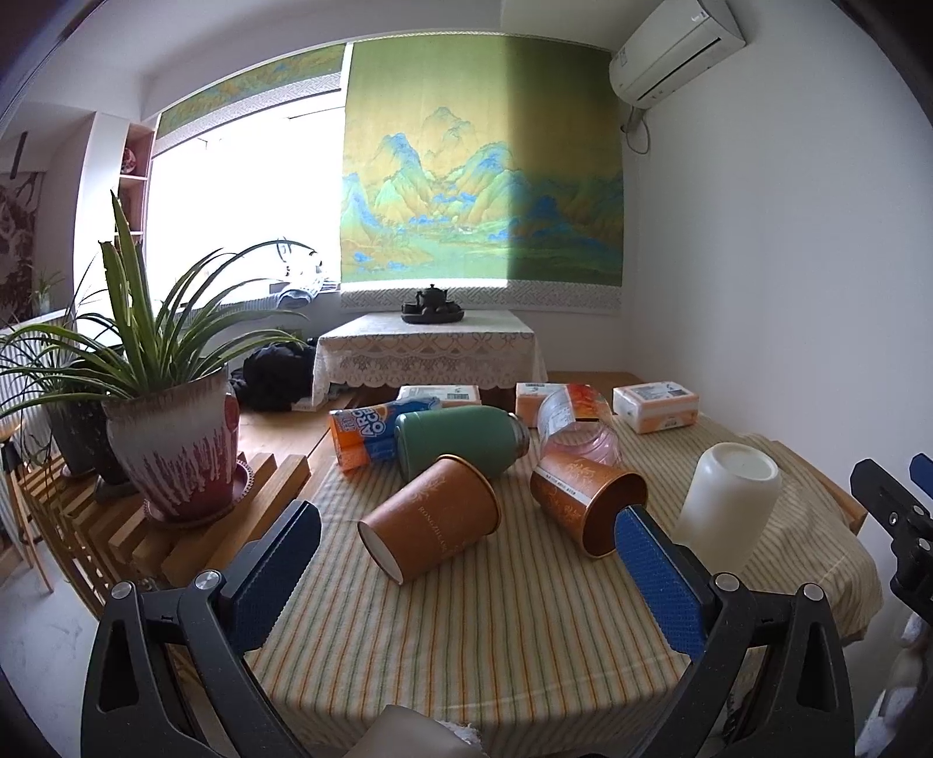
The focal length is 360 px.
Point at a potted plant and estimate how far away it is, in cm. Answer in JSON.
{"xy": [169, 431], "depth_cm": 22.6}
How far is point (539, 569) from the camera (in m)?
0.24
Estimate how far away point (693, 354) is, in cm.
126.5
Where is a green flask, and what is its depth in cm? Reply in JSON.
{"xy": [458, 438], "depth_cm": 32.1}
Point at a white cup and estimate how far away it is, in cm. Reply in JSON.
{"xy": [726, 501], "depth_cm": 18.3}
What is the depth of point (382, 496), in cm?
32.8
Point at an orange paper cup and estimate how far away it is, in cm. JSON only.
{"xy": [434, 518], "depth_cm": 22.5}
